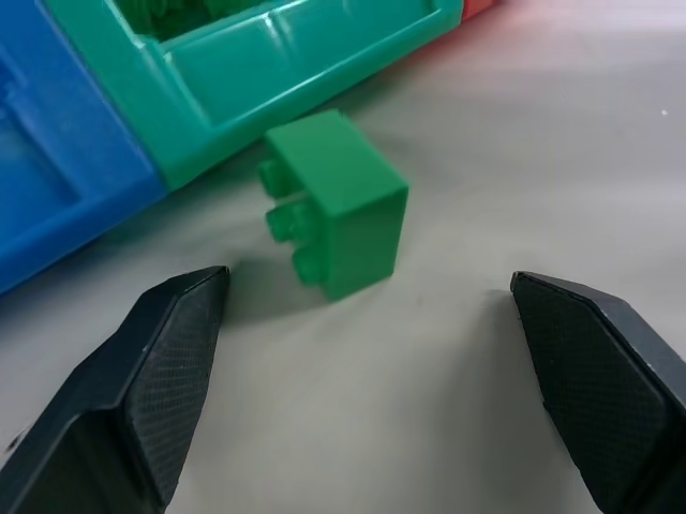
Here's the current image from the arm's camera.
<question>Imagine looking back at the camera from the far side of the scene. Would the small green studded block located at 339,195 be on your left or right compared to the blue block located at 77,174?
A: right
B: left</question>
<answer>B: left</answer>
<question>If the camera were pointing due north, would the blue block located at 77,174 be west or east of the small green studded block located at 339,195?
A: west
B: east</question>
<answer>A: west</answer>
